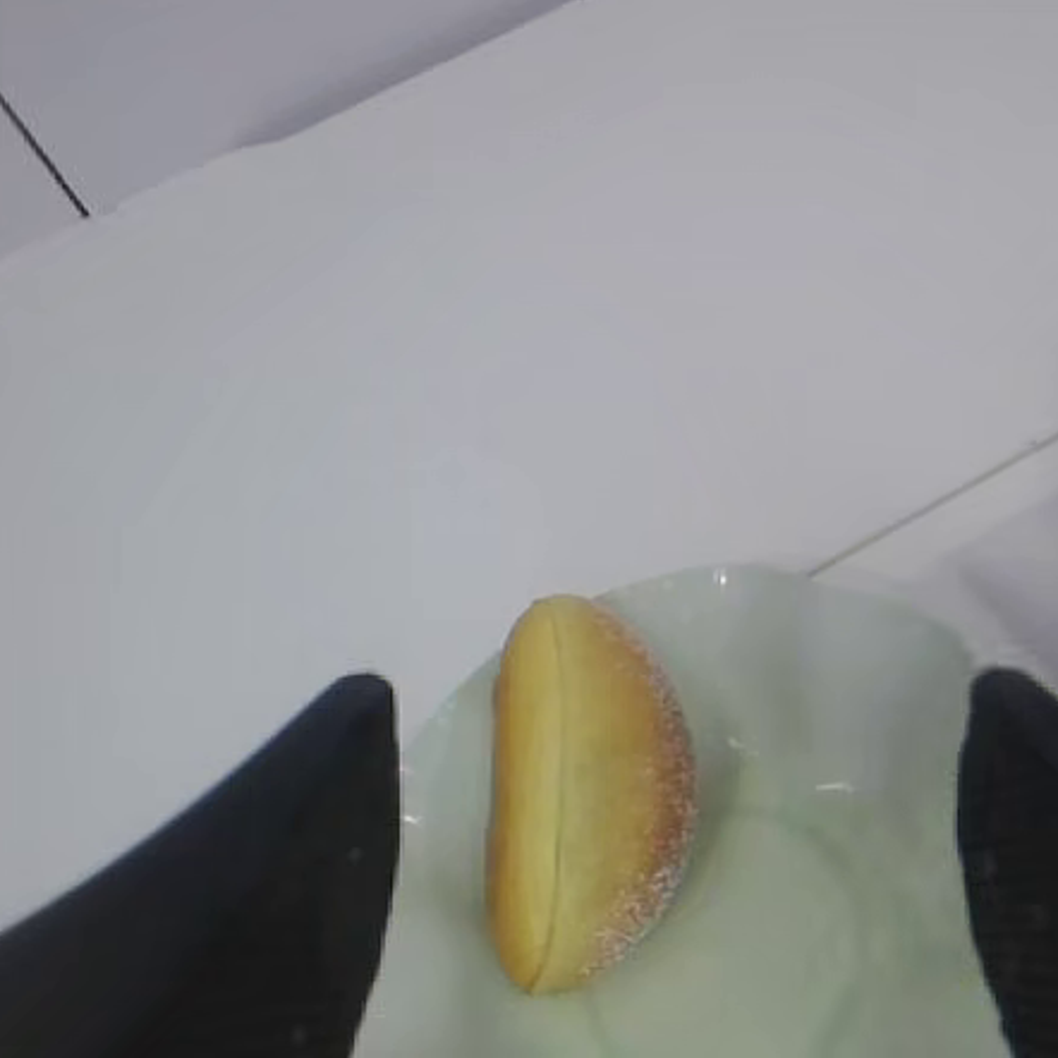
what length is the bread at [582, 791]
4.4 in

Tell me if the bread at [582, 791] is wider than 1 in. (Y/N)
Y

